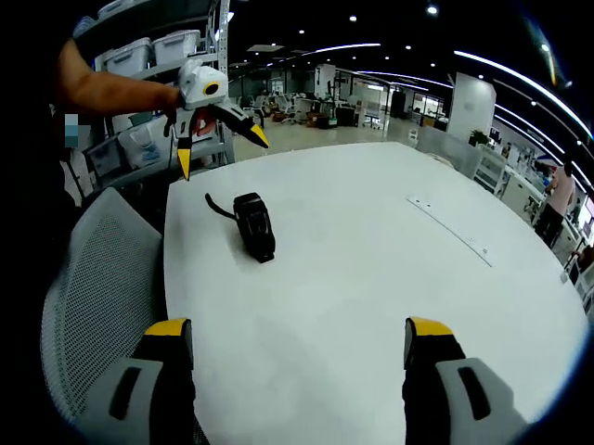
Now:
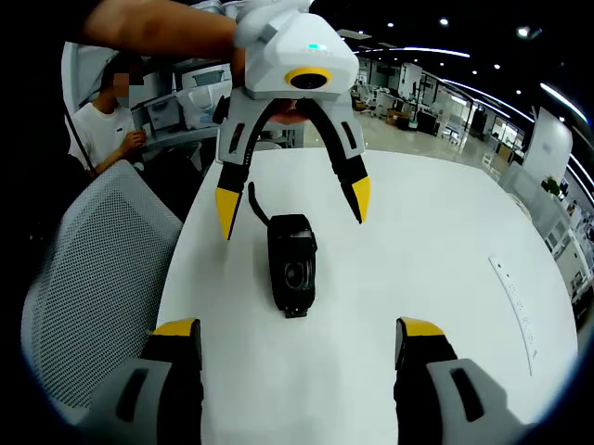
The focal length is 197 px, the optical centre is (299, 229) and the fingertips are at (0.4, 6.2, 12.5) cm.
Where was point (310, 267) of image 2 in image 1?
[266, 218]
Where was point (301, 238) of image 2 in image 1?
[255, 202]
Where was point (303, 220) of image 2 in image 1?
[255, 194]
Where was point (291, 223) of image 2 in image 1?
[250, 198]
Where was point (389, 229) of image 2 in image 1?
[320, 199]
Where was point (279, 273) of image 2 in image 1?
[245, 227]
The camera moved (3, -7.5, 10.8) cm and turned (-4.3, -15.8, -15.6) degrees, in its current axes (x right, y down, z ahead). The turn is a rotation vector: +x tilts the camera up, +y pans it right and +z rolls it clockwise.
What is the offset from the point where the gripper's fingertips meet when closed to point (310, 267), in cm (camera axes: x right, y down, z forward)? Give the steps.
Same point in image 1: (266, 218)
Lens distortion: small
Without the rotation = (266, 218) rotated by (4.3, 15.8, 15.6) degrees = (326, 202)
Shift in y = 202 − 267 = -65 px
Pixels from centre = 202 − 229 = -27 px
Depth = (focal length × move down − pixels from centre × move ahead) ÷ shift = (197 × (-7.5) − (-27) × 10.8) ÷ (-65) = (-1477.5 − (-291.6)) ÷ (-65) = -1185.9 ÷ (-65) = 18.2 cm
Right of the camera = (x − centre x) × depth ÷ focal length = (310 − 299) × 18.2 ÷ 197 = 1.0 cm
Down from the camera = (y − centre y) × depth ÷ focal length = (267 − 229) × 18.2 ÷ 197 = 3.5 cm
From the fingertips = (right, down, depth) − fingertips = (1.0, 3.5, 18.2) − (0.4, 6.2, 12.5) = (0.6, -2.7, 5.7) cm
Between the fingers? no
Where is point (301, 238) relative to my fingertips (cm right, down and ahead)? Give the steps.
Same point in image 1: (255, 202)
Lens distortion: small
Without the rotation = (255, 202) rotated by (4.3, 15.8, 15.6) degrees = (320, 184)
Shift in y = 184 − 238 = -54 px
Pixels from centre = 184 − 229 = -45 px
Depth = (focal length × move down − pixels from centre × move ahead) ÷ shift = (197 × (-7.5) − (-45) × 10.8) ÷ (-54) = (-1477.5 − (-486)) ÷ (-54) = -991.5 ÷ (-54) = 18.4 cm
Right of the camera = (x − centre x) × depth ÷ focal length = (301 − 299) × 18.4 ÷ 197 = 0.2 cm
Down from the camera = (y − centre y) × depth ÷ focal length = (238 − 229) × 18.4 ÷ 197 = 0.8 cm
From the fingertips = (right, down, depth) − fingertips = (0.2, 0.8, 18.4) − (0.4, 6.2, 12.5) = (-0.2, -5.4, 5.9) cm
Between the fingers? no
